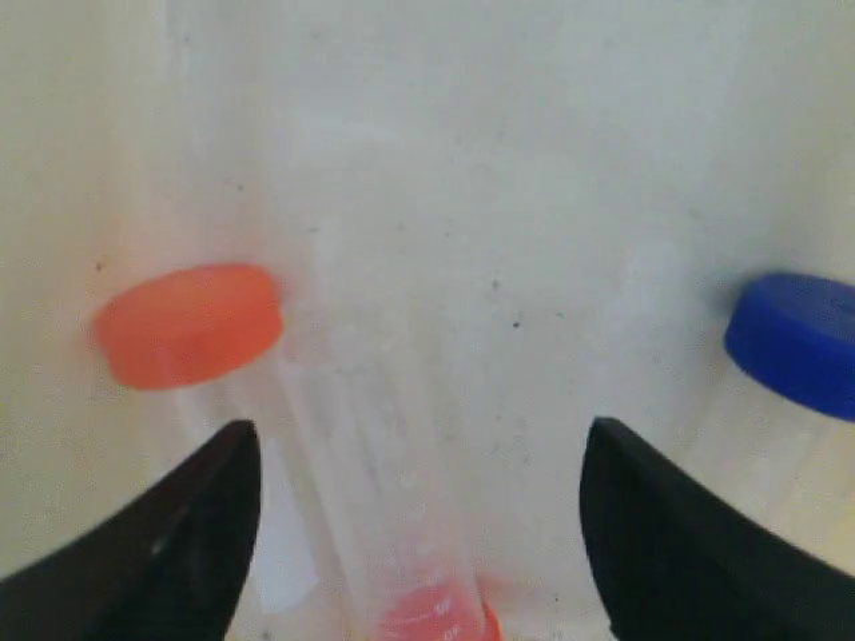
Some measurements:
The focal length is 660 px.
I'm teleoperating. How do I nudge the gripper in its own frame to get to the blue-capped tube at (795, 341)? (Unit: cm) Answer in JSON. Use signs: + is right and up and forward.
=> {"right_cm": 6.4, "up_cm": 2.5, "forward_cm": 0.1}
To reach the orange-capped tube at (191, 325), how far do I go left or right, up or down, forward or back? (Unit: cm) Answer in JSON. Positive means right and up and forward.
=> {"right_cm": -4.4, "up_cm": 2.2, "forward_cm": 1.6}
